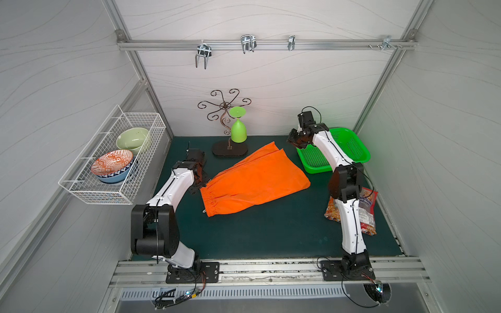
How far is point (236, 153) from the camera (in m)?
1.12
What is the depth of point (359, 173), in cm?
62.3
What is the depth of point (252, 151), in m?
1.15
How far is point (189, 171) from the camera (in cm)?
60.9
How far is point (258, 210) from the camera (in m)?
0.89
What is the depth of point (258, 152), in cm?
112.8
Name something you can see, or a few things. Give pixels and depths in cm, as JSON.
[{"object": "green plastic goblet", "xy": [239, 134], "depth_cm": 94.0}, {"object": "dark metal scroll cup stand", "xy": [230, 148], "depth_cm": 115.0}]
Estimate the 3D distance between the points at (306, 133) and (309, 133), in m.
0.01
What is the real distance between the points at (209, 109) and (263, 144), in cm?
40.0
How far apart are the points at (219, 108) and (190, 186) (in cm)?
44.0
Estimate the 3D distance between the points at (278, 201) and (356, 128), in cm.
70.2
